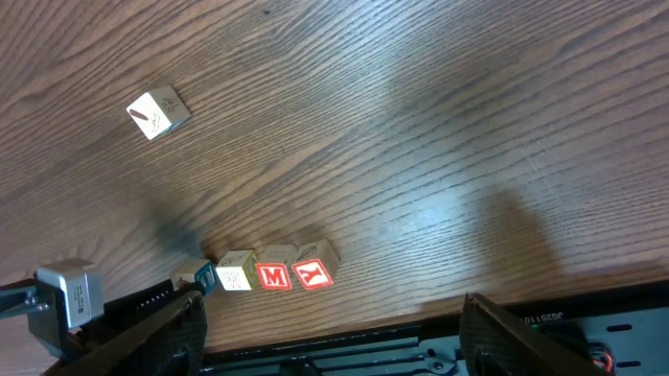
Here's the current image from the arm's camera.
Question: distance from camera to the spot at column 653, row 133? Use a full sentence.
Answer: The scene depth at the spot at column 653, row 133 is 21.7 cm.

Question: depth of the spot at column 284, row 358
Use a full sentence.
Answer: The distance from the camera to the spot at column 284, row 358 is 38.9 cm.

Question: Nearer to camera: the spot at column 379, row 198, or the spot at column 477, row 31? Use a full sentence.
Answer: Of the spot at column 379, row 198 and the spot at column 477, row 31, the camera is closer to the spot at column 477, row 31.

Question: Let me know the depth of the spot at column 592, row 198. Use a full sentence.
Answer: As far as I can tell, the spot at column 592, row 198 is 24.5 cm from the camera.

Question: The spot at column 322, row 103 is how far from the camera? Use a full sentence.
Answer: Measured from the camera, the spot at column 322, row 103 is 26.3 cm away.

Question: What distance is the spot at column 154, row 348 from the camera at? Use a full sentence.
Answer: The spot at column 154, row 348 has a depth from the camera of 6.8 cm.

